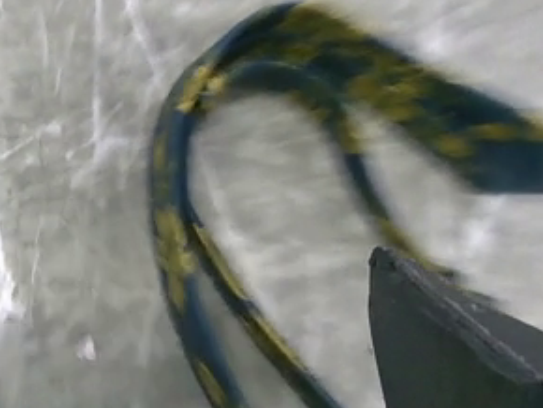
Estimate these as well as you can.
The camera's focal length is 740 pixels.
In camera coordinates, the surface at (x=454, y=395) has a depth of 10.5 centimetres.
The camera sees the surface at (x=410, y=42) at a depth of 44.3 centimetres.
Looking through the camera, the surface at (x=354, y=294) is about 39.2 centimetres away.
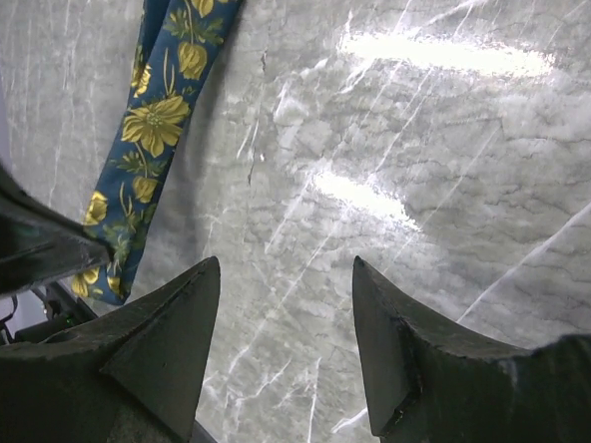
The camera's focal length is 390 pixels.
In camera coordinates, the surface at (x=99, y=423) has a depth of 6.5 centimetres.
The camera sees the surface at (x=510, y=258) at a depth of 15.8 centimetres.
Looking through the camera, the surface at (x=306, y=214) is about 22.3 centimetres away.
